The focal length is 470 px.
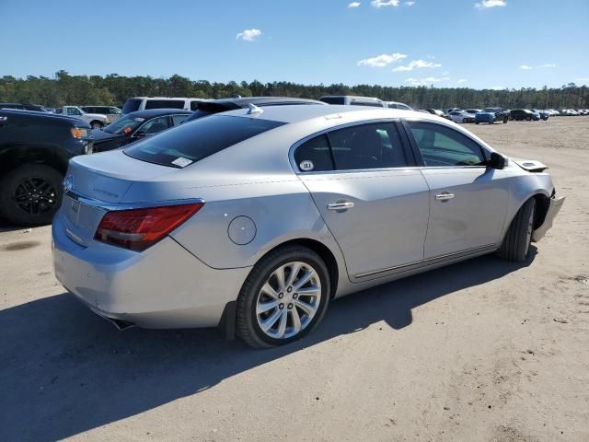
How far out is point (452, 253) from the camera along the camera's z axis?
13.8 feet

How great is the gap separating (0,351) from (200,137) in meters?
1.97

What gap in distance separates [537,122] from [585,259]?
219 feet

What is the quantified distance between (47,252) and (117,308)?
120 inches

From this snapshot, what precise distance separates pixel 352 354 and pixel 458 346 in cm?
78

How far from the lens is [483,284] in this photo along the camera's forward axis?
446 cm

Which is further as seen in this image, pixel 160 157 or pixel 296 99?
pixel 296 99

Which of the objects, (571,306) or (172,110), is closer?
(571,306)

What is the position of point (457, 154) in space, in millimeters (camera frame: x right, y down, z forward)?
(1511, -617, 4391)

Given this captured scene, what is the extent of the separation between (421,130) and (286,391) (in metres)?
2.45

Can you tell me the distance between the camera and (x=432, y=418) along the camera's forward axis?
103 inches

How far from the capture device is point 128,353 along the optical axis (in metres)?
3.18

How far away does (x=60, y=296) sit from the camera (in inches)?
159

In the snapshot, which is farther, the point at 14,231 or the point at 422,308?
the point at 14,231

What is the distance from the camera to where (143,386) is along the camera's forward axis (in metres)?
2.83

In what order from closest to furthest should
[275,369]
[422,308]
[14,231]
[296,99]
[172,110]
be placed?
[275,369], [422,308], [14,231], [296,99], [172,110]

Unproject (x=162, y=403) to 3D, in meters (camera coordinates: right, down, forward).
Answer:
(-0.75, 1.03, 2.68)

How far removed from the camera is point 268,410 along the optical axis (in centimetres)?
266

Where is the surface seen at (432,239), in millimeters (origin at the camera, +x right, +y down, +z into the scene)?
(1150, 158, 3967)

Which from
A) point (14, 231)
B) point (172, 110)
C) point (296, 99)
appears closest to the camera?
point (14, 231)

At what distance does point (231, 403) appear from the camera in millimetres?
2697

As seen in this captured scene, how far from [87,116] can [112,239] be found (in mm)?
31308

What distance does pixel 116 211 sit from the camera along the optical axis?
267cm
